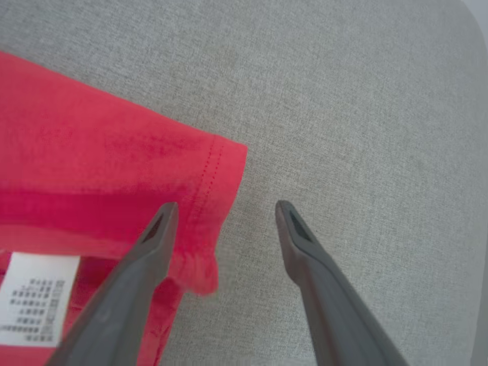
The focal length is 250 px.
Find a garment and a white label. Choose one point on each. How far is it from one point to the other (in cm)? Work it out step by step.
Garment: pixel (50, 165), depth: about 11.5 cm
White label: pixel (25, 318), depth: about 10.2 cm
Gap in the image plane: about 6.7 cm
Depth gap = 11.5 - 10.2 = 1.3 cm
Distance = sqrt(gap in the image plane^2 + depth gap^2) = sqrt(6.7^2 + 1.3^2) = 6.8 cm
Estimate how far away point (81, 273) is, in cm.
11.7
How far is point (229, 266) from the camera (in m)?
0.140
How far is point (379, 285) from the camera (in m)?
0.171
